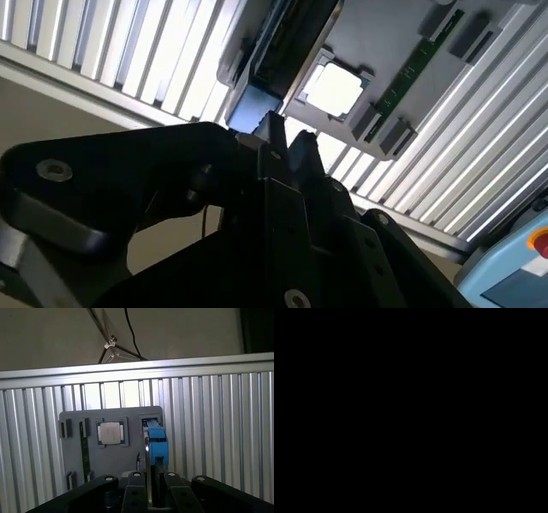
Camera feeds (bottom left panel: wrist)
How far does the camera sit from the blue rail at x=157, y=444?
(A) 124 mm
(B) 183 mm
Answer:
(B)
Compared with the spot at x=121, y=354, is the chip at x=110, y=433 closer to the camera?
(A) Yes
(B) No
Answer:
(A)
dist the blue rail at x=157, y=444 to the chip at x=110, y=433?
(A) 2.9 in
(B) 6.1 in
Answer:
(B)
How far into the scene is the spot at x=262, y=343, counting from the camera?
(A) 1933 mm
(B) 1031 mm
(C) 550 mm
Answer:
(B)
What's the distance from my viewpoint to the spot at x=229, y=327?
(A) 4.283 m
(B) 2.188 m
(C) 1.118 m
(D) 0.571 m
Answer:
(C)
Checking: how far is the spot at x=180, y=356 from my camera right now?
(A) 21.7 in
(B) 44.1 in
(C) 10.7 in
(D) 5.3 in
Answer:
(B)
